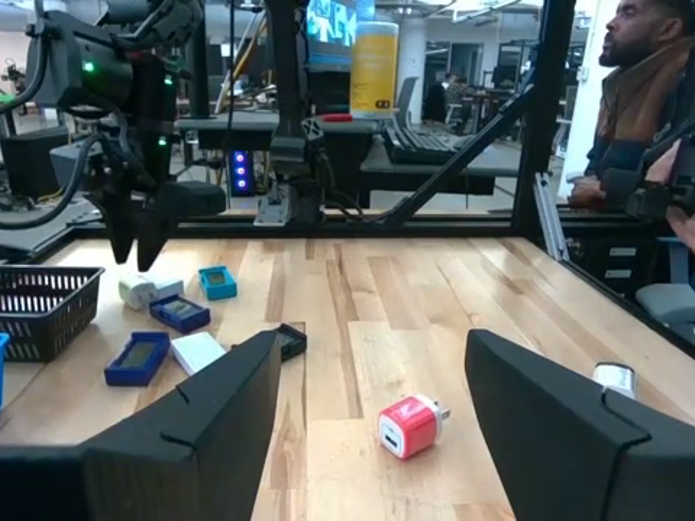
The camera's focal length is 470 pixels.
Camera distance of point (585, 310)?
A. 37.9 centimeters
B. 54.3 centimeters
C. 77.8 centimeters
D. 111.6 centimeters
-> B. 54.3 centimeters
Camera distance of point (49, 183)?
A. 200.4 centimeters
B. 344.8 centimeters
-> B. 344.8 centimeters
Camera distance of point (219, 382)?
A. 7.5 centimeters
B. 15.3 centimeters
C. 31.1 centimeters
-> A. 7.5 centimeters
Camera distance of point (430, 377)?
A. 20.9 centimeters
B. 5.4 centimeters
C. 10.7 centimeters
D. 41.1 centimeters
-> D. 41.1 centimeters
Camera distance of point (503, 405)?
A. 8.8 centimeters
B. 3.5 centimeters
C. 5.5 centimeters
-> A. 8.8 centimeters
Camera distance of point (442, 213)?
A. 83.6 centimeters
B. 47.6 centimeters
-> A. 83.6 centimeters
